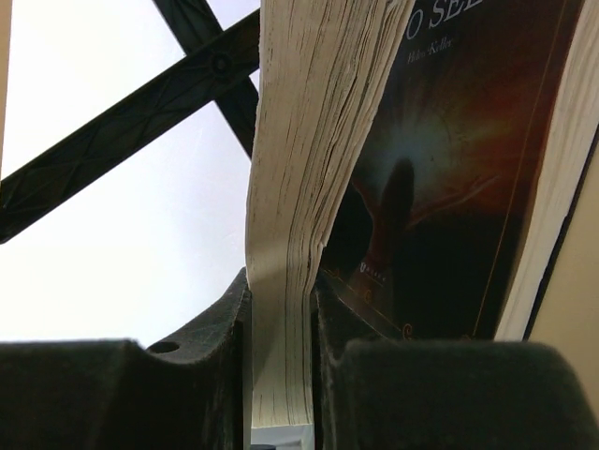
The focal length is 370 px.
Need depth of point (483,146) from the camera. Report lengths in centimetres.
Approximately 11.6cm.
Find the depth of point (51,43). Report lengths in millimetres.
Approximately 419mm.
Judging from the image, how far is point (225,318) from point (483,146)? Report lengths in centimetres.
Approximately 9.4cm.
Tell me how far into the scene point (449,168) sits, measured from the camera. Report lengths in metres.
Approximately 0.131m.
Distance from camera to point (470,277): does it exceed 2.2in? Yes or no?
Yes.
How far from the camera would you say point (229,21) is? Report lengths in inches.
Approximately 18.0in.
